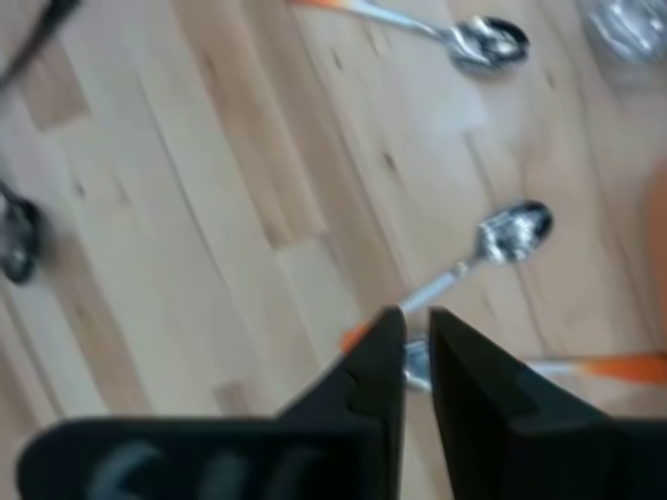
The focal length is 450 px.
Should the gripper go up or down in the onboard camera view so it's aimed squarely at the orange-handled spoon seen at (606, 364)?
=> down
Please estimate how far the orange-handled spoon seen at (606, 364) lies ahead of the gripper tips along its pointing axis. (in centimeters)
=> 16.6
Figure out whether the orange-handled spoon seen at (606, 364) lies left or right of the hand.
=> right
